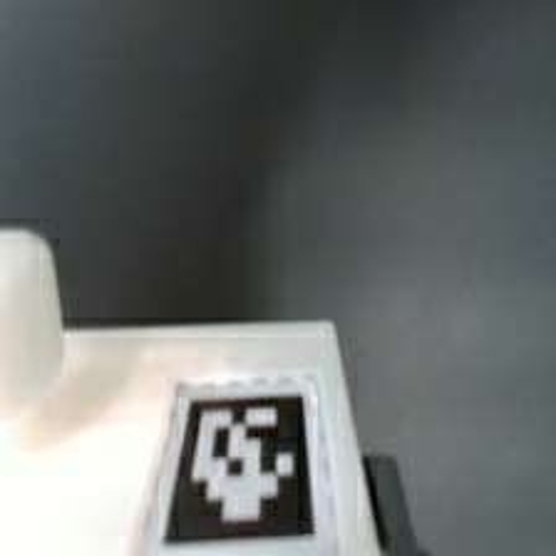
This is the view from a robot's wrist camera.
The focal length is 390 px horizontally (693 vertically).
proximity winner the point at <13, 23> vs the point at <455, 505> ... the point at <13, 23>
depth reading for the point at <73, 155> ... 0.12 metres
larger camera distance the point at <182, 73> or the point at <405, 430> ... the point at <405, 430>
the point at <470, 199> to the point at <405, 430> straight line ... 0.05 metres
